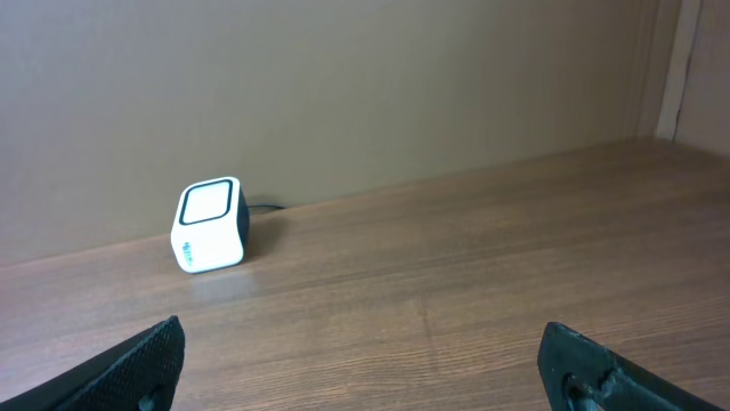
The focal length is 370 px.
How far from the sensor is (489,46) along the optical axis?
557 millimetres

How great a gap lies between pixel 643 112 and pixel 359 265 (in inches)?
22.18

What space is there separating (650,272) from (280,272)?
0.398 meters

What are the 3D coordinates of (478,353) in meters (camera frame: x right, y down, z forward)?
(0.097, 0.123, 0.305)

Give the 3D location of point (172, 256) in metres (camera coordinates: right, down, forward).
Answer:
(-0.285, 0.079, 0.556)

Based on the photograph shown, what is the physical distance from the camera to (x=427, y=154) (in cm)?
62.0

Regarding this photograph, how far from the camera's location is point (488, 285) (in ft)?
1.236

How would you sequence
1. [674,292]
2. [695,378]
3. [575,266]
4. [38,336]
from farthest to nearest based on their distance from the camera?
[38,336], [575,266], [674,292], [695,378]

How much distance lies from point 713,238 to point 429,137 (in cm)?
37.0

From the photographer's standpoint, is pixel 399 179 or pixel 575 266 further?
pixel 399 179

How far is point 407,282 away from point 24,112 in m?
0.601

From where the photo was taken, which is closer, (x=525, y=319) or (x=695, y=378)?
(x=695, y=378)

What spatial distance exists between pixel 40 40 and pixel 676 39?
3.065 ft

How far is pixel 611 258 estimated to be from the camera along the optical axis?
38.0 cm

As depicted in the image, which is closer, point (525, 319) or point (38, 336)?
point (525, 319)

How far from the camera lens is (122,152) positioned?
0.574 m

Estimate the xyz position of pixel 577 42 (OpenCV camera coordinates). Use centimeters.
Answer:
(33.4, -24.9, 56.6)

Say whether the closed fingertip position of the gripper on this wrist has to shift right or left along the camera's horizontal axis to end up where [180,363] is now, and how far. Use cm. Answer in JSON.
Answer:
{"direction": "left", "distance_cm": 4.6}

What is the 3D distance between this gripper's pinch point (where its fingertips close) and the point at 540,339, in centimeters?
26.9

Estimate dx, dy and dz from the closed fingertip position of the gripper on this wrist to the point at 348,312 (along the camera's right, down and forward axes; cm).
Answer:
(-1.3, 7.5, 28.3)

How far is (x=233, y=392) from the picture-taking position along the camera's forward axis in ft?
1.029

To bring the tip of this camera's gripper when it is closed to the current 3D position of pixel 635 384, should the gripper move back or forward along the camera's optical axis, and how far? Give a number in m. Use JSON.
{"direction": "back", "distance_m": 0.032}

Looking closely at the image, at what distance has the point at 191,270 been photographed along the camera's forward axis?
0.493 metres

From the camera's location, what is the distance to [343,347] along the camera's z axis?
336 mm

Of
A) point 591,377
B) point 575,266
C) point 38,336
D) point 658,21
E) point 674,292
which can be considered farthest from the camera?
point 658,21

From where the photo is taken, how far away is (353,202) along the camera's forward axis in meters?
0.614

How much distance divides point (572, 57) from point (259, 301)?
0.582 metres
